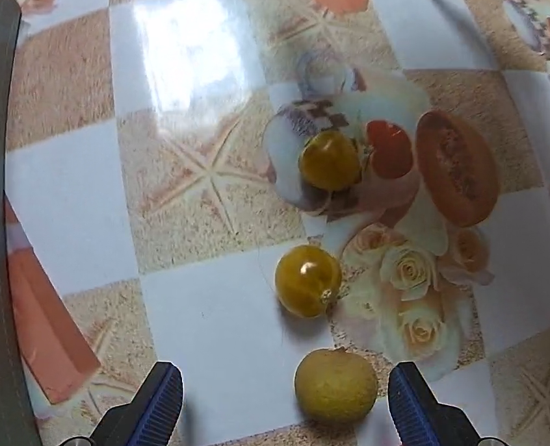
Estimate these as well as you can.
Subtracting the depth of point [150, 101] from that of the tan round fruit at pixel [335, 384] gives -3.8cm.
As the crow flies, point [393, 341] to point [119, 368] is 10.4cm.
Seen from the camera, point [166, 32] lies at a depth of 16.4cm.
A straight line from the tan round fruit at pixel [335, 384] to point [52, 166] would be 13.6cm long.
